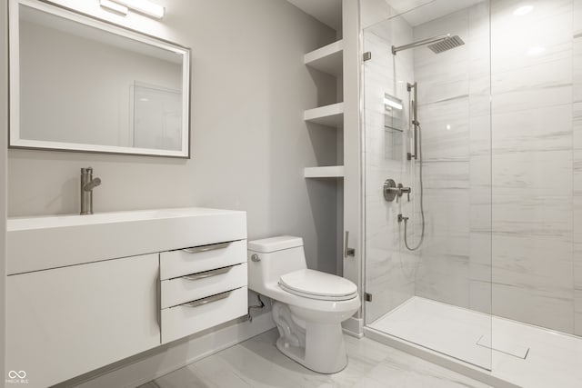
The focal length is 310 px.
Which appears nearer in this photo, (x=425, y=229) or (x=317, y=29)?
(x=425, y=229)

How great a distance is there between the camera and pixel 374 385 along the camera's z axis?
1.61 metres

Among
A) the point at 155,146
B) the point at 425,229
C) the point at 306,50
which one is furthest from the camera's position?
the point at 306,50

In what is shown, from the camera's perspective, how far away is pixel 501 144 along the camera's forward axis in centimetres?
244

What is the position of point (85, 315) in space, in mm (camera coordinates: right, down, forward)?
(-743, 439, 1122)

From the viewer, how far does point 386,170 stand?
220 centimetres

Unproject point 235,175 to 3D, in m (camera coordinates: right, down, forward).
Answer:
(-0.38, -0.12, 2.09)

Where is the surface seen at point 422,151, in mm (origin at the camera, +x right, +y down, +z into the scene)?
(884, -287, 2092)

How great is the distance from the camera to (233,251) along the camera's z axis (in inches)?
62.1

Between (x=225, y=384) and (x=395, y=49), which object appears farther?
(x=395, y=49)

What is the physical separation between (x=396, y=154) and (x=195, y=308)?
1615mm

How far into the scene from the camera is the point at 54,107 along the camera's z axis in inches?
55.2

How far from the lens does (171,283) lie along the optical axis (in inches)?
53.0

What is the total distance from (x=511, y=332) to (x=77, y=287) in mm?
2655

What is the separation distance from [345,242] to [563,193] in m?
1.57

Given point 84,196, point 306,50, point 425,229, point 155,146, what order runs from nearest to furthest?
point 84,196 → point 155,146 → point 425,229 → point 306,50

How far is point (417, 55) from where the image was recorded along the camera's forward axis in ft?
6.74

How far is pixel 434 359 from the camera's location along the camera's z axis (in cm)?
183

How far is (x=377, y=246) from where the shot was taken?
2.24 meters

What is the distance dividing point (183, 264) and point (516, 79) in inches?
105

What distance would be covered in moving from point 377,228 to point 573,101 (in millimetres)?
1598

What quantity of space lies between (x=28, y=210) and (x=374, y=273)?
6.62 feet

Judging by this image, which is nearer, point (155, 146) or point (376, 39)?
point (155, 146)
